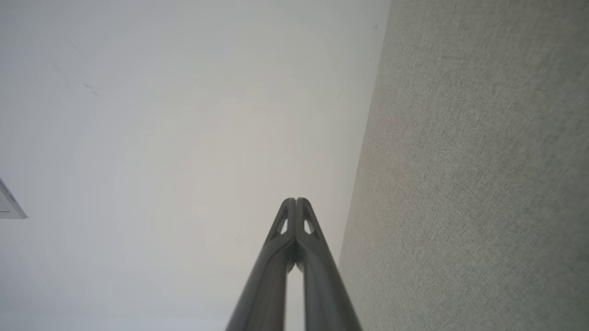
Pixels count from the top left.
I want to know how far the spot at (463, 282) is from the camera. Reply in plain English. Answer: The range from the camera to the spot at (463, 282) is 16.2 cm.
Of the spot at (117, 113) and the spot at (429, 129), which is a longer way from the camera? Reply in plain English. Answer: Of the spot at (117, 113) and the spot at (429, 129), the more distant from the viewpoint is the spot at (117, 113).
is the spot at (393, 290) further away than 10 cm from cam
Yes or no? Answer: Yes
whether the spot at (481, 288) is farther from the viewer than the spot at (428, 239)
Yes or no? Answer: No
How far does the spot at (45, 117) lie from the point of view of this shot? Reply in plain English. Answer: Measured from the camera, the spot at (45, 117) is 48.9 cm away.
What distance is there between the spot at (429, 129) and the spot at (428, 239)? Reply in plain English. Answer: The estimated distance from the spot at (428, 239) to the spot at (429, 129) is 9.8 cm.
